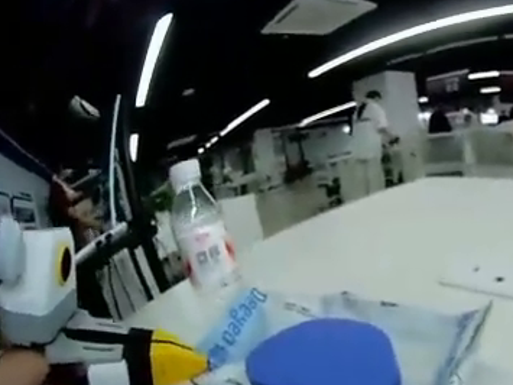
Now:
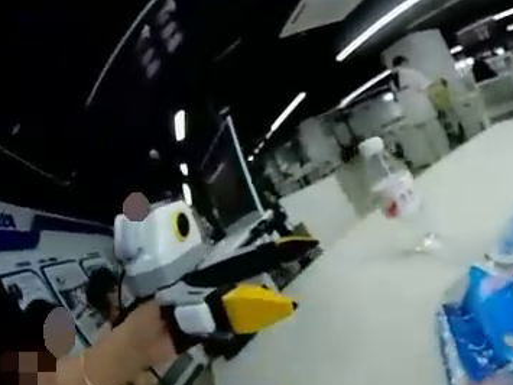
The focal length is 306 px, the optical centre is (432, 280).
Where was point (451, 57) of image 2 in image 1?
[418, 105]
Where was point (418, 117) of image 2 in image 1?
[363, 155]
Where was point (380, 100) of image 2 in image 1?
[338, 130]
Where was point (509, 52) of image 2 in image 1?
[473, 113]
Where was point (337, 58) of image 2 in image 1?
[309, 74]
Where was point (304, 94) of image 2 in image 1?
[267, 102]
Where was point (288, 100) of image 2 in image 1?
[251, 103]
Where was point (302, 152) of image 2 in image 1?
[251, 160]
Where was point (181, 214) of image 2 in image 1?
moved
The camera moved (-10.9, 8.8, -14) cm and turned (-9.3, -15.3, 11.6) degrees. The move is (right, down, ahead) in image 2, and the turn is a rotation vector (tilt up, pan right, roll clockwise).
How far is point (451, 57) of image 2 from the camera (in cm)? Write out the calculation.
Same point in image 1: (418, 105)
Lens distortion: too large to triangulate
Depth ≈ 448.1 cm
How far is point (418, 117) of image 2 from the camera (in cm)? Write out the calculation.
Same point in image 1: (363, 155)
Lens distortion: too large to triangulate
Depth ≈ 323.6 cm
